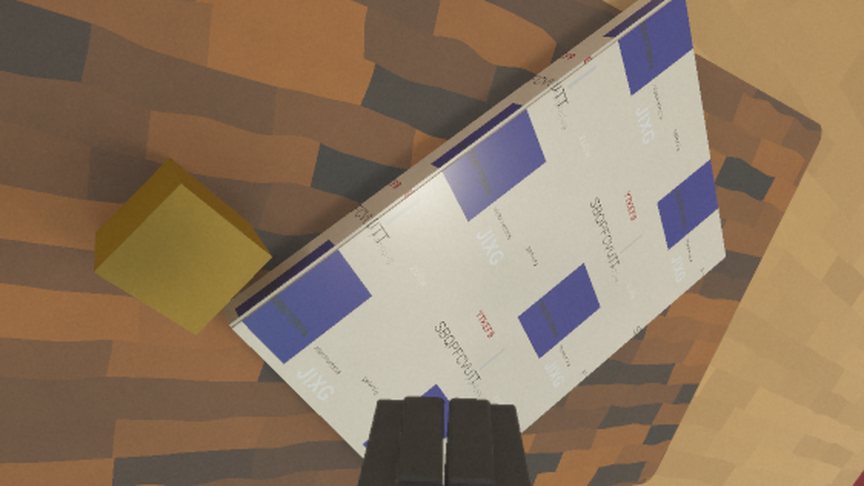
Is it a move to the right to line the TCP up with the book? Answer yes or no.
Yes.

On which side, left or right, of the fingers is the block?
Left, no doubt.

Is the spot at (x=392, y=302) found on the right side of the jaws from the camera's view? Answer yes or no.
No.

how far do I still have to push forward to be even with the block
Roughly 5.2 cm ahead of the tips.

